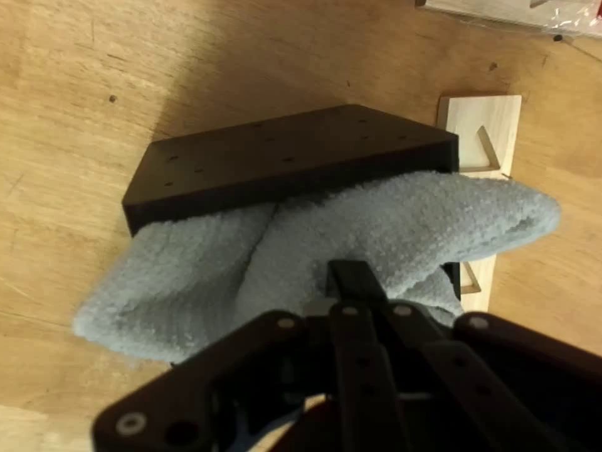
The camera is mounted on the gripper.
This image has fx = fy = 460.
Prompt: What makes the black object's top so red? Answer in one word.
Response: Black

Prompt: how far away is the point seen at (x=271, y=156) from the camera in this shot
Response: 20.1 cm.

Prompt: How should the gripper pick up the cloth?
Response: Pinch a raised fold of the fabric and lift it slowly.

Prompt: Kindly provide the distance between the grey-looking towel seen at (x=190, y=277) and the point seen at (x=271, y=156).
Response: 6.7 cm.

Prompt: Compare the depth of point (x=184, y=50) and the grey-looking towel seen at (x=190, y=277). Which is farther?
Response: Point (x=184, y=50).

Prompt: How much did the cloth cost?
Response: Can't tell from the photo.

